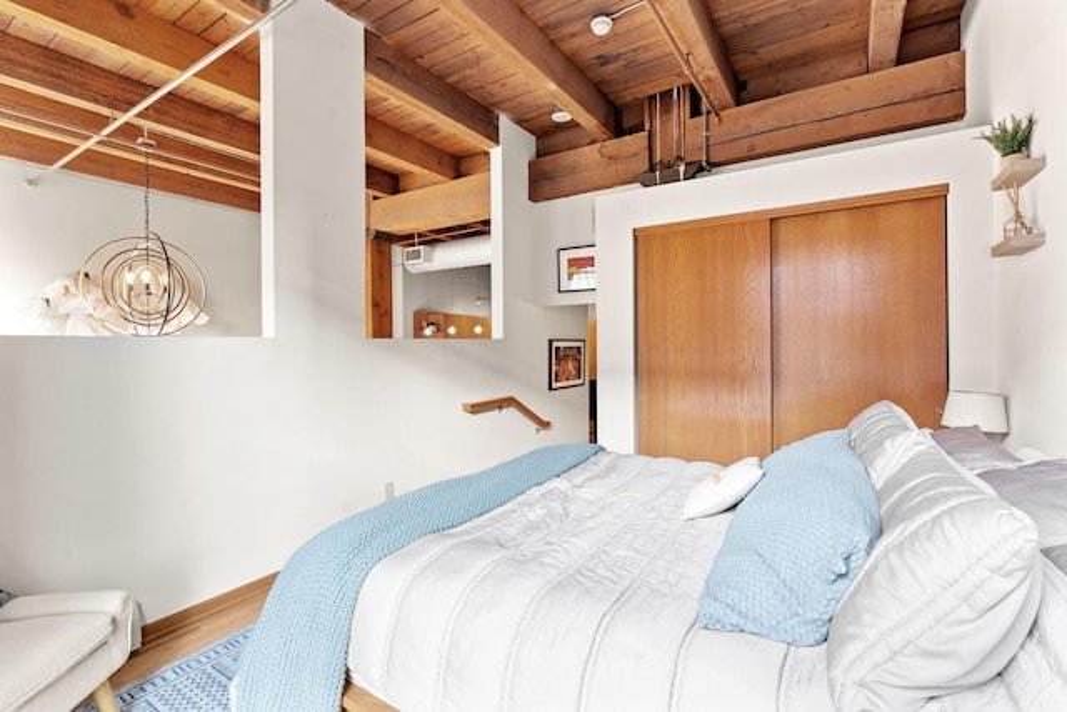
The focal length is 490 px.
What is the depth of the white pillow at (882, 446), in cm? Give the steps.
Endpoints: (906, 412), (859, 459)
Actual size: about 20.0 cm
Size in the image = sqrt((906 - 859)^2 + (459 - 412)^2) = 66 px
Distance from the camera = focal length * actual size / size in the image = 490 * 20.0 / 66 = 148.5 cm
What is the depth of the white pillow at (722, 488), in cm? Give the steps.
Endpoints: (681, 513), (762, 469)
Actual size: about 31.6 cm
Size in the image = sqrt((762 - 681)^2 + (513 - 469)^2) = 92 px
Distance from the camera = focal length * actual size / size in the image = 490 * 31.6 / 92 = 168.3 cm
